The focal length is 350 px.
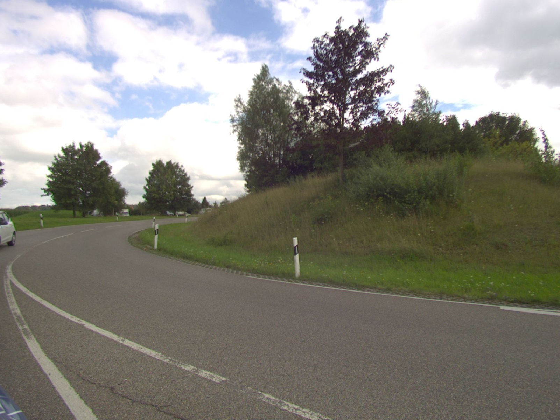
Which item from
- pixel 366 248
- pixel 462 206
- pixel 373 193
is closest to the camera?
pixel 366 248

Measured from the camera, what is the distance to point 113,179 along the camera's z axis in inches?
2079

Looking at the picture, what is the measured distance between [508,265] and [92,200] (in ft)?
163

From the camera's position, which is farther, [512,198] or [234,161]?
[234,161]

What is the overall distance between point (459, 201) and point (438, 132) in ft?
48.3

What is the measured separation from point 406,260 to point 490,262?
2.31 m

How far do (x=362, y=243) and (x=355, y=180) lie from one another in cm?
583

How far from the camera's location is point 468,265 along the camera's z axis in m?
10.6

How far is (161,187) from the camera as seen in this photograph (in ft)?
215

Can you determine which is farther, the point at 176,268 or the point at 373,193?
the point at 373,193

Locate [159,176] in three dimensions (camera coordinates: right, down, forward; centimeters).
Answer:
(-2305, -624, 6579)

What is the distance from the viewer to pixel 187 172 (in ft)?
234

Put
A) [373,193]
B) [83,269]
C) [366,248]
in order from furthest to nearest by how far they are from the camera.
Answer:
[373,193] > [366,248] > [83,269]

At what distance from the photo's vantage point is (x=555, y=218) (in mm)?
12310

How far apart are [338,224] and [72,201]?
4342cm

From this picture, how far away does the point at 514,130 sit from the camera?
39.7 metres

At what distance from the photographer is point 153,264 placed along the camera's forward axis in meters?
10.9

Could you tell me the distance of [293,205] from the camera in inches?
714

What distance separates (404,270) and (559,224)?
5.83 meters

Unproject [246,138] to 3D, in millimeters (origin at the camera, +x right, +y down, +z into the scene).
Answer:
(-2587, -5250, 26375)

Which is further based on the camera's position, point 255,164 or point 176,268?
point 255,164

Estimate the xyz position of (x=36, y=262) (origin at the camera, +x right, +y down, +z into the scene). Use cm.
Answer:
(-745, 156, 1035)

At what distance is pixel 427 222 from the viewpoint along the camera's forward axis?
1295 centimetres
